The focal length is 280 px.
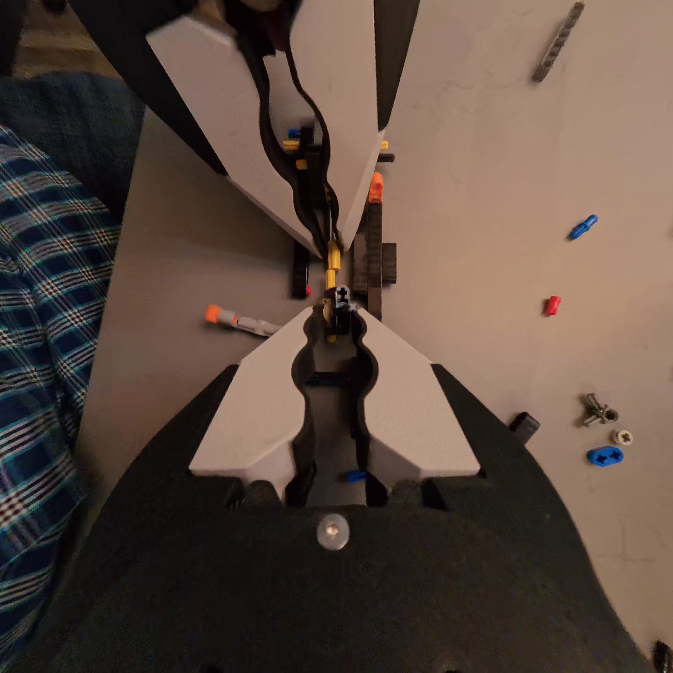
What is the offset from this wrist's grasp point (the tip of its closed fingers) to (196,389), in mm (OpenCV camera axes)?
(-77, 44, 3)

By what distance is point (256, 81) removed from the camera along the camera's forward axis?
8.8 centimetres

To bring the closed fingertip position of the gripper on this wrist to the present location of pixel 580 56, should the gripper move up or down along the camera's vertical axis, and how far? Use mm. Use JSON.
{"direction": "up", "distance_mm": 166}

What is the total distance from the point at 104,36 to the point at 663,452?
0.284m

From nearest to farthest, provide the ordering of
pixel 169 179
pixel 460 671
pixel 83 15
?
pixel 460 671
pixel 83 15
pixel 169 179

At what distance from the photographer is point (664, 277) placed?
0.161 m

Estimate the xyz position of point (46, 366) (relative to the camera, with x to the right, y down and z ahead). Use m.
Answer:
(-0.157, 0.016, 0.152)

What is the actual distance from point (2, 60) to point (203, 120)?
164.1 cm

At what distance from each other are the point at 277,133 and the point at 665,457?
285 millimetres

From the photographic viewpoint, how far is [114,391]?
0.156 m

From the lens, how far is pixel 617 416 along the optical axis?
14.4 centimetres

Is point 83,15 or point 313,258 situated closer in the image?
point 83,15

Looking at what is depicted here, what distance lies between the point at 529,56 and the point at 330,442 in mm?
273

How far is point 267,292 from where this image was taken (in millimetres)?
163

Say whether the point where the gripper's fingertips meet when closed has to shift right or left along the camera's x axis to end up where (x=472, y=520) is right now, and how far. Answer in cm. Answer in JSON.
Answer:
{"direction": "right", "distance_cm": 2.6}

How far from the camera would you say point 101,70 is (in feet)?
3.242

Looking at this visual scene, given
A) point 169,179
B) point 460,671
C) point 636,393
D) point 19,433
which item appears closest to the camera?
point 460,671

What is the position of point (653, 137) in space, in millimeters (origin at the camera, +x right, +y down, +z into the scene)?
(195, -123, 174)

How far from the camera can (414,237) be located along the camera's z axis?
16.7 cm

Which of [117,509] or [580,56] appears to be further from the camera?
[580,56]

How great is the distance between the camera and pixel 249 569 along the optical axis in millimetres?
45

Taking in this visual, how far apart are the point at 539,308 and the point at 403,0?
0.486ft

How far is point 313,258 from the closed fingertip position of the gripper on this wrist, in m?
0.037

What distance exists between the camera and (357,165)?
112 millimetres

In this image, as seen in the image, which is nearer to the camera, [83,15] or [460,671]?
[460,671]

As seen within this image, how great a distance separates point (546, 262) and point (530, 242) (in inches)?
0.57

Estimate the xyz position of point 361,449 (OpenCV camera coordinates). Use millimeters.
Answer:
(7, 32, 80)
